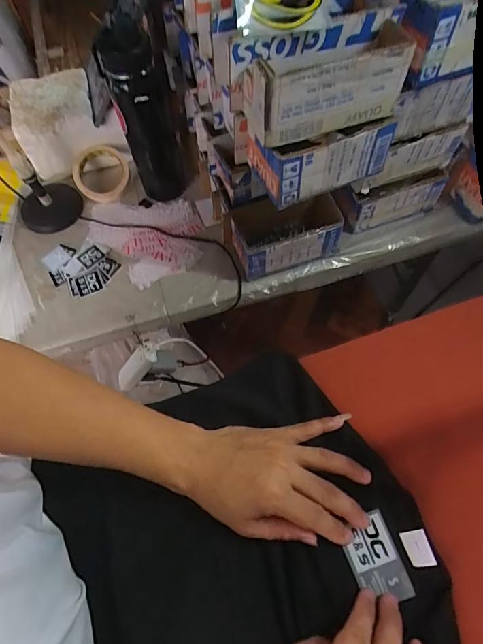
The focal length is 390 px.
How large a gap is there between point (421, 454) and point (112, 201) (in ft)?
2.103

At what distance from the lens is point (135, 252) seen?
0.677 m

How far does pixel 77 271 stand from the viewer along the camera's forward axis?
661mm

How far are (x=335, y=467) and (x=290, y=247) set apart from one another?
1.094 ft

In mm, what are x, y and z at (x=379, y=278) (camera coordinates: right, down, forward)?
(480, -152, 1358)

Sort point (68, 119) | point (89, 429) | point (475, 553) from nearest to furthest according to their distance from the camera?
point (89, 429), point (475, 553), point (68, 119)

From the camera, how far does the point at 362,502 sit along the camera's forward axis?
35.2cm

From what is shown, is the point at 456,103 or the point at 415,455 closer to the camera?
the point at 415,455

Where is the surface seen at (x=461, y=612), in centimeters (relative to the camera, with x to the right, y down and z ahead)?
(18.3, 24.2, 32.6)

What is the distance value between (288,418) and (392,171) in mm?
410

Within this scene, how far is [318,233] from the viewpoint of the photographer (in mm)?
576

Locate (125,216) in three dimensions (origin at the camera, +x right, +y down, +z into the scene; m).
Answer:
(-0.208, -0.190, 0.703)

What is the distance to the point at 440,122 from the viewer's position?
1.731 ft

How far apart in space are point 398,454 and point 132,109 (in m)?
0.589

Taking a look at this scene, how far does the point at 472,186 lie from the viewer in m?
0.628

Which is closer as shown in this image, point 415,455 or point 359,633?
point 359,633

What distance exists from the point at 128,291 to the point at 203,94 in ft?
1.028

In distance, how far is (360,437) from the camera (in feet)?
1.236

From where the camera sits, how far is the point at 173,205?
722mm

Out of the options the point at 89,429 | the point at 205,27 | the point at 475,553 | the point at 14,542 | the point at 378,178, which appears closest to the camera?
the point at 14,542

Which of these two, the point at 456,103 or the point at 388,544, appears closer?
the point at 388,544

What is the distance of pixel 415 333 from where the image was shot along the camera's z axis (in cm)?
42.7

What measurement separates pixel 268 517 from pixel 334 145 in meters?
0.379
